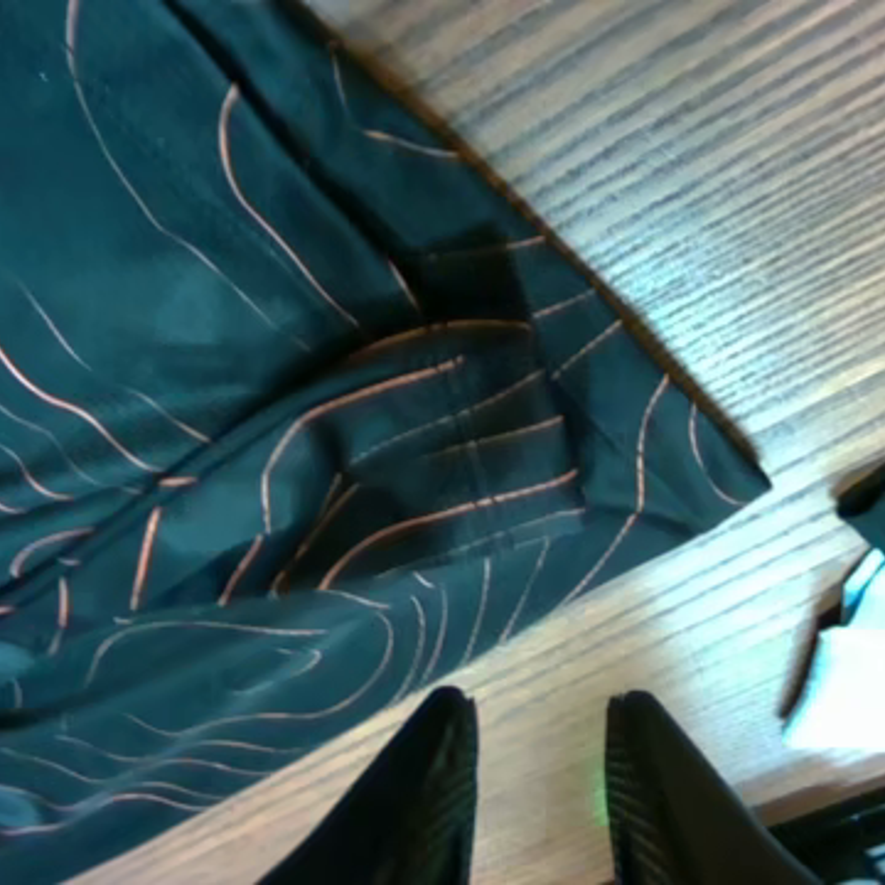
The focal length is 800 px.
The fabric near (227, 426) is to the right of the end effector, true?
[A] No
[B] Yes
A
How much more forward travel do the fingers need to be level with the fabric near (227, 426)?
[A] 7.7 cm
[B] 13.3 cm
A
